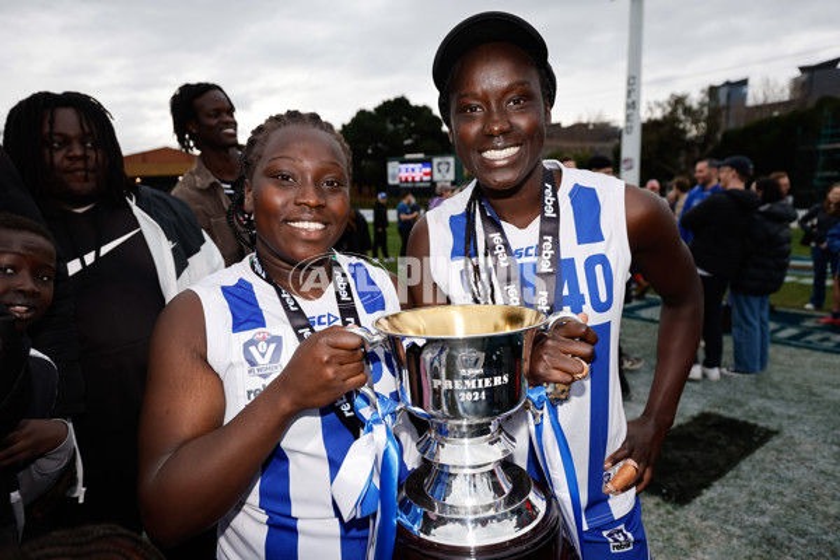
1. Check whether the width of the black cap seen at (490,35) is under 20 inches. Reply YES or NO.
YES
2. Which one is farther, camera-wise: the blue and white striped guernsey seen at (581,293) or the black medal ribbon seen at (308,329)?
The blue and white striped guernsey
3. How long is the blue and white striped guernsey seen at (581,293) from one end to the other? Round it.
26 inches
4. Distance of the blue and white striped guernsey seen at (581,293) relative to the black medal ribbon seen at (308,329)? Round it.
19 inches
